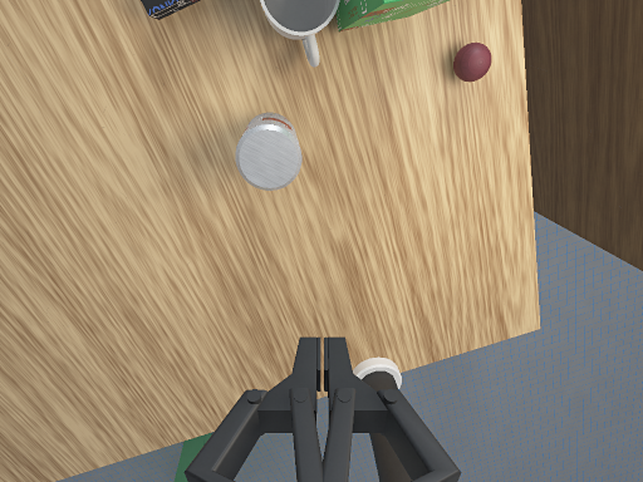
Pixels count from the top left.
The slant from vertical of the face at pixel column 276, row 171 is 90°.
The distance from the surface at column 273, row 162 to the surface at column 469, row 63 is 259 millimetres.
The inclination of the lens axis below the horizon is 65°.
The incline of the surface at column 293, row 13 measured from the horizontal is 0°.
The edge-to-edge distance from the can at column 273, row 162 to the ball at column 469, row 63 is 206 millimetres.
